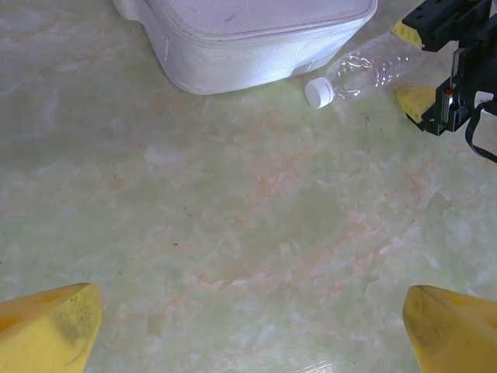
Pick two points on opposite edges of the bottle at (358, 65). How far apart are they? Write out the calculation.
Actual size ≈ 5.5 cm
Endpoints: (351, 52), (372, 89)
Apparent size = √((372 - 351)² + (89 - 52)²) = 43 px
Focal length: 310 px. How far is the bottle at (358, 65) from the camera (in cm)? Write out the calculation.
Distance from the camera = focal length · actual size / apparent size = 310 · 5.5 / 43 = 39.7 cm
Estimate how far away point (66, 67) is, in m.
0.29
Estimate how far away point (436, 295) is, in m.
0.09
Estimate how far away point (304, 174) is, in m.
0.34
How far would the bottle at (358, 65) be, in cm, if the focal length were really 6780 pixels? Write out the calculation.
Distance from the camera = focal length · actual size / apparent size = 6780 · 5.5 / 43 = 867.2 cm
